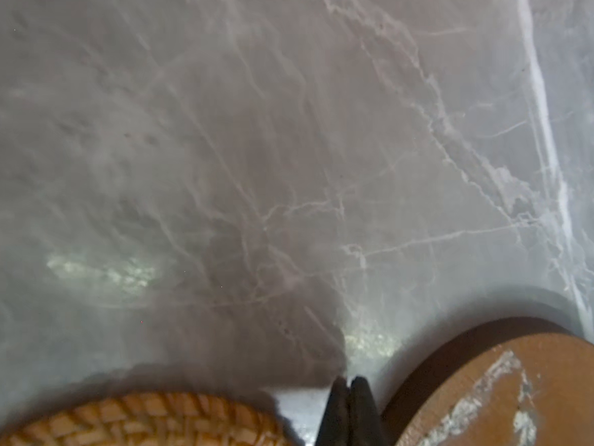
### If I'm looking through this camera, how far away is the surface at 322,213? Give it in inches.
3.7 in

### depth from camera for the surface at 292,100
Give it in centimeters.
8.7 cm

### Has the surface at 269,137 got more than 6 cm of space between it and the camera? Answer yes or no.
Yes

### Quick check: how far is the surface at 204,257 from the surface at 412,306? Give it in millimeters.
61 mm

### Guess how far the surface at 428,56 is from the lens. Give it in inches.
3.5 in

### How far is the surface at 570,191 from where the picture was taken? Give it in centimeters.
10.4 cm

